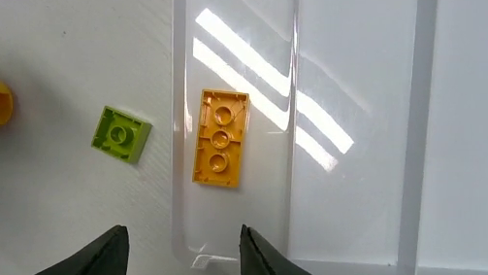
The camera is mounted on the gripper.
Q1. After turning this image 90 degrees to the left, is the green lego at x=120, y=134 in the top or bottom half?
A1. bottom

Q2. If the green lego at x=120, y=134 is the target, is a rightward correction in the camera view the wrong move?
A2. yes

